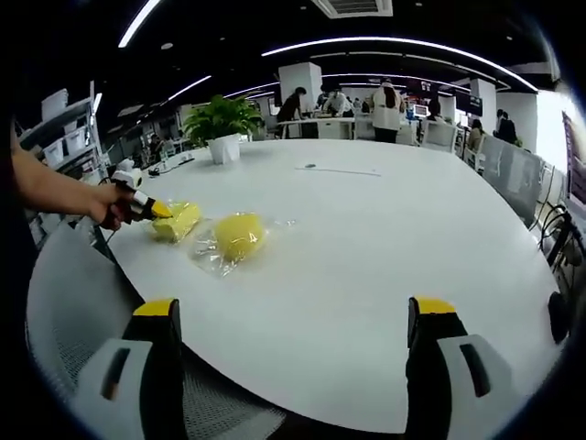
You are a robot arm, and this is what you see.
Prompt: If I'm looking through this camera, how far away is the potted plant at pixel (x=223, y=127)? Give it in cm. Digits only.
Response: 75.5

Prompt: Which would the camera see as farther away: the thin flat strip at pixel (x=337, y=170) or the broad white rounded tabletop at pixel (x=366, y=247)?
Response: thin flat strip

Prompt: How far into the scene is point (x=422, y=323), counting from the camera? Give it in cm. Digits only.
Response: 6.4

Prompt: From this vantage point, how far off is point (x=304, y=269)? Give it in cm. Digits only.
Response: 25.1

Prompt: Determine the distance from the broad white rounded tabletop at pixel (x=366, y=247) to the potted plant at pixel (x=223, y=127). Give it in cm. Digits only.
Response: 77.7

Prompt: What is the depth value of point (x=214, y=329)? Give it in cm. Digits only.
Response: 17.6

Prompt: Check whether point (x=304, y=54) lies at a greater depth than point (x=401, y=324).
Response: yep

